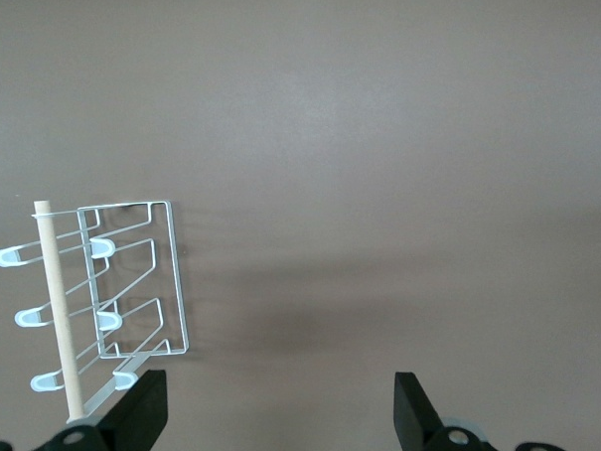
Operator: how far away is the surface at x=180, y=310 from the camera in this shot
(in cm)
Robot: 56.3 centimeters
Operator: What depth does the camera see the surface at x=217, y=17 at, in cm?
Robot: 51.2 centimeters
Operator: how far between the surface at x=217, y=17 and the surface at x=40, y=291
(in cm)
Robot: 46.8 centimeters
